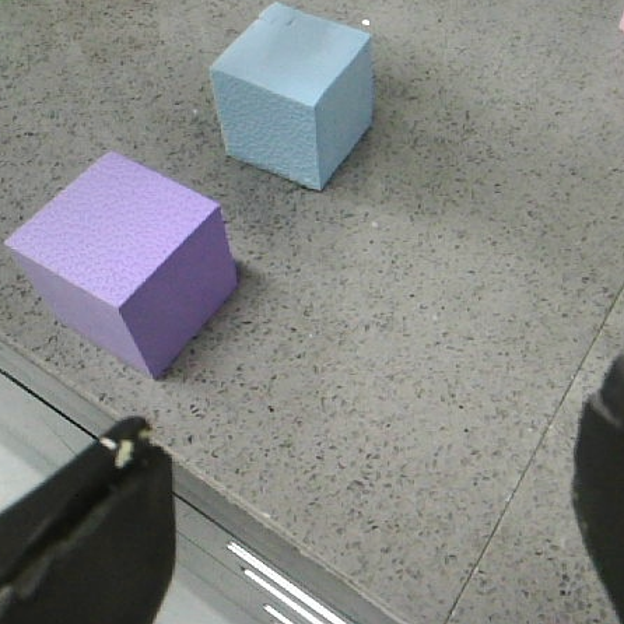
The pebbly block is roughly 9.3 cm across.
